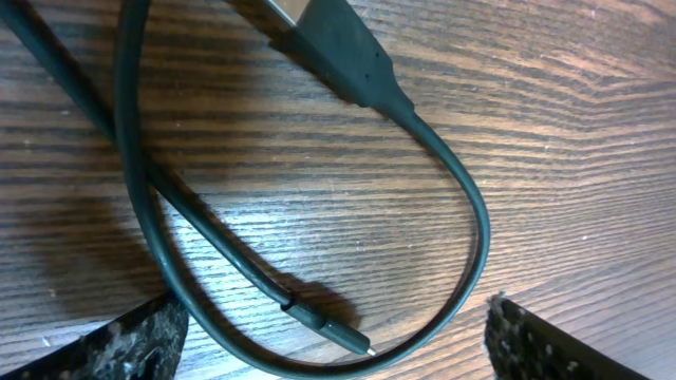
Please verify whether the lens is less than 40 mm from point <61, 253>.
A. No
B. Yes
A.
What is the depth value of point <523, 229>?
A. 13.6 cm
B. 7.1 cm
A.
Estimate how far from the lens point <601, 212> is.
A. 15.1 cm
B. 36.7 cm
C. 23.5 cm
A.
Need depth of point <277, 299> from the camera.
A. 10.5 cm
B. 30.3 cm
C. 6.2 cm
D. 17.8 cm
A.
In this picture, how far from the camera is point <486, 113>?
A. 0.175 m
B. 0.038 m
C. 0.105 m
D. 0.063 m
C.
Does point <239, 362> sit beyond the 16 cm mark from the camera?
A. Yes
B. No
B.
